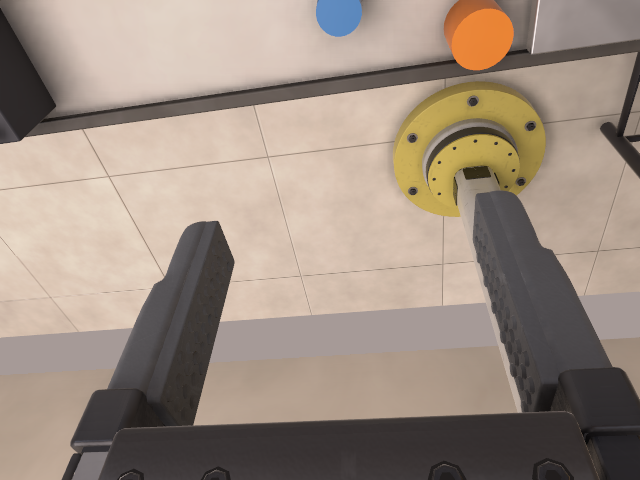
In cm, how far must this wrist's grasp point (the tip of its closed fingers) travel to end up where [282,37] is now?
26.7

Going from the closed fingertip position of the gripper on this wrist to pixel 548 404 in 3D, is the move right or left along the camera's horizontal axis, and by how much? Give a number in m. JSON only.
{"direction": "right", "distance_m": 0.034}

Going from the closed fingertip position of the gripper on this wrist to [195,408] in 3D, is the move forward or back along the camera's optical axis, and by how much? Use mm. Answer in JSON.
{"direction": "back", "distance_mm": 26}

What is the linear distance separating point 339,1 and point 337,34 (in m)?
0.020

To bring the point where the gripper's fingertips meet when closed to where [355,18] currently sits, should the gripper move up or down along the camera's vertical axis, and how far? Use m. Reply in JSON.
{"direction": "up", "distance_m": 0.142}

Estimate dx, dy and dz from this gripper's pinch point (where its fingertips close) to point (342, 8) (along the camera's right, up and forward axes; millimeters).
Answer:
(7, 147, 171)

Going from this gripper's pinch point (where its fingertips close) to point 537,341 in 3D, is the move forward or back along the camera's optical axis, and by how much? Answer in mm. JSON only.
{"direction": "back", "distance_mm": 45}

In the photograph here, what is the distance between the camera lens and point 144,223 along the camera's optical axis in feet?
4.535

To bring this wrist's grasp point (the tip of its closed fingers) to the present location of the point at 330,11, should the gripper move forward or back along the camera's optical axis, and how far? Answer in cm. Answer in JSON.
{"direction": "forward", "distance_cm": 17.2}

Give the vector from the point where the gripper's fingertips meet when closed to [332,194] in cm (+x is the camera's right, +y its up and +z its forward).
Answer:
(2.7, 12.3, 115.1)

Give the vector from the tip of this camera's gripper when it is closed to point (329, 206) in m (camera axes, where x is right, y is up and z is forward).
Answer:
(0.020, 0.092, 1.179)

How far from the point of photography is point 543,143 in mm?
1099

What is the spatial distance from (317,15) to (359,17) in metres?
0.028

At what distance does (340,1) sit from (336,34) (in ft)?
0.067

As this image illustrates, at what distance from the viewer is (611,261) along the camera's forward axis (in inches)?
55.21

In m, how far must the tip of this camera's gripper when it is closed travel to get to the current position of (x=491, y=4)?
0.255

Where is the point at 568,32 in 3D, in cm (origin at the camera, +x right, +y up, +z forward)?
(17.5, 14.6, 32.6)

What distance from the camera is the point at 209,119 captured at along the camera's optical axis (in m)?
1.146

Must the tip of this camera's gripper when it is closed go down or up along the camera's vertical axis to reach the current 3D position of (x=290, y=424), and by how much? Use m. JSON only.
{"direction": "down", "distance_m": 0.031}

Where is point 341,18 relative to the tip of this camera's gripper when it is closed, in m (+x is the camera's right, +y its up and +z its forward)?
(0.007, 0.143, 0.175)
